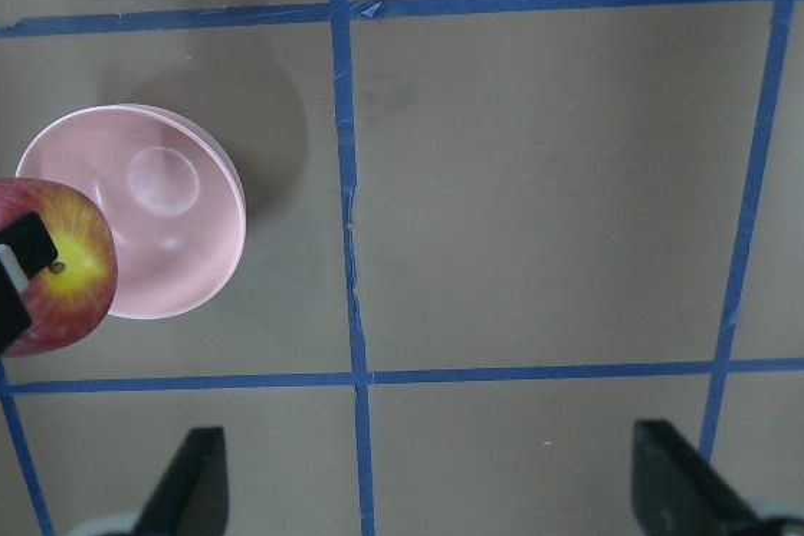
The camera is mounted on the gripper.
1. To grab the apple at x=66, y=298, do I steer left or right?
From what I can see, left.
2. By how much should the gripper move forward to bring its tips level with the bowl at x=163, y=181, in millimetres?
238 mm or so.
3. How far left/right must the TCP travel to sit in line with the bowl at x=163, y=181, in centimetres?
13.9 cm to the left, roughly.
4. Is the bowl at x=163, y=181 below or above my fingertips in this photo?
The bowl at x=163, y=181 appears above the fingertips in the photo.
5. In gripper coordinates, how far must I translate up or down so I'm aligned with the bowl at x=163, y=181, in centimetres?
Move the gripper 4.3 cm up.
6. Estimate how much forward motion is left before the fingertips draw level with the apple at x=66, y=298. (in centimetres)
Something like 11.1 cm.
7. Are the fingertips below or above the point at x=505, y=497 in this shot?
In the shot, the fingertips are above the point at x=505, y=497.
